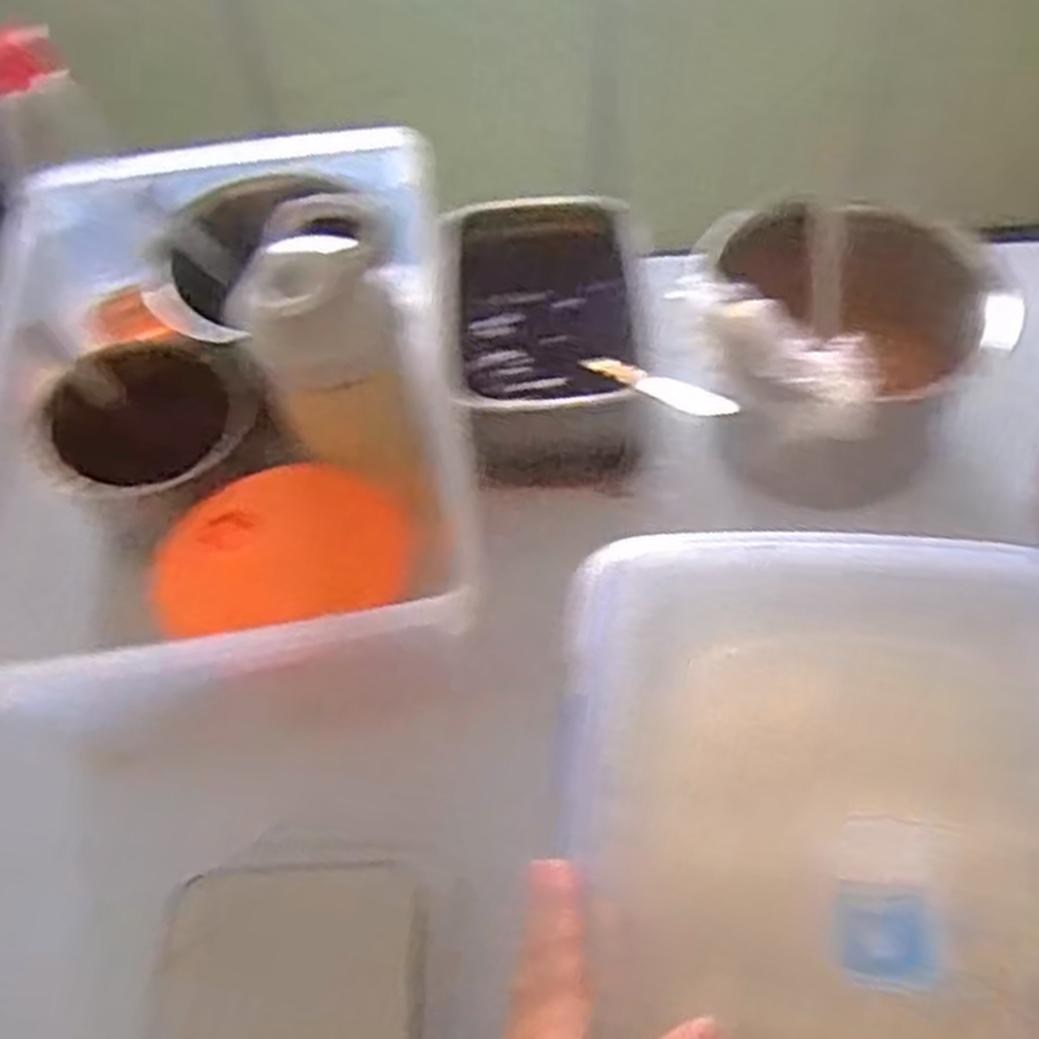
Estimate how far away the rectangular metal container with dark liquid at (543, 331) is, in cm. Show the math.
Edges: (547, 197), (547, 481)
Real size ~ 19.0 cm
Apparent size = 481 - 197 = 284 px
Focal length ~ 1040 px
Depth = focal length * real size / apparent size = 1040 * 19.0 / 284 = 69.6 cm
